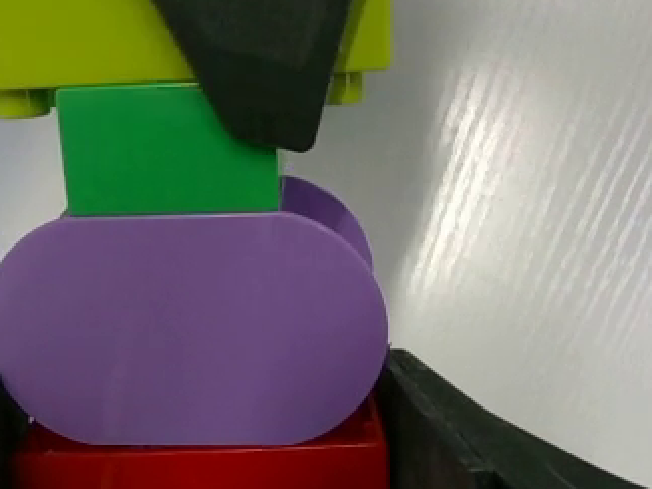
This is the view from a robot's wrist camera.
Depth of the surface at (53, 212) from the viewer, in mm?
288 millimetres
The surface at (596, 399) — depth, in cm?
26.1 centimetres
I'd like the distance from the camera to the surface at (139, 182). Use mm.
114 millimetres
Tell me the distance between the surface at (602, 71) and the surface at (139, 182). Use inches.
7.8 inches
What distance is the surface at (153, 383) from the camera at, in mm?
120 millimetres
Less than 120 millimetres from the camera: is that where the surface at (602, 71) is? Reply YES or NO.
NO
